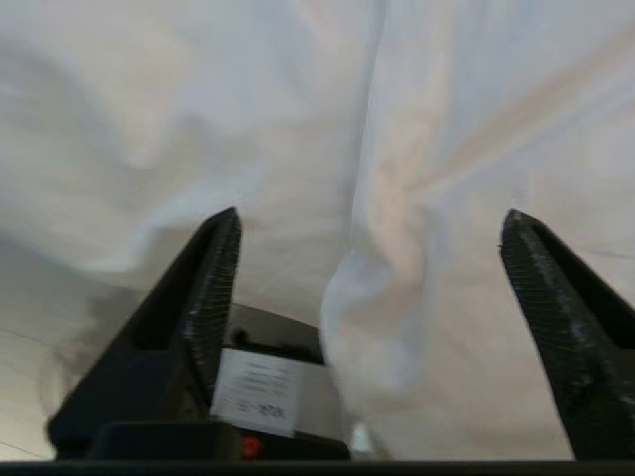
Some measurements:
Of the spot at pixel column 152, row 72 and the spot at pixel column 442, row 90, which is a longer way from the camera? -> Depth comparison of the spot at pixel column 152, row 72 and the spot at pixel column 442, row 90: the farther is the spot at pixel column 152, row 72.
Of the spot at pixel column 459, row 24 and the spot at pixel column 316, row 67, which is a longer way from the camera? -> Depth comparison of the spot at pixel column 459, row 24 and the spot at pixel column 316, row 67: the farther is the spot at pixel column 316, row 67.
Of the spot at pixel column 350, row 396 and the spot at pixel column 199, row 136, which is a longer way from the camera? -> Depth comparison of the spot at pixel column 350, row 396 and the spot at pixel column 199, row 136: the farther is the spot at pixel column 199, row 136.
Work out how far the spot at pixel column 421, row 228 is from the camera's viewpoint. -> The spot at pixel column 421, row 228 is at a depth of 0.184 m.
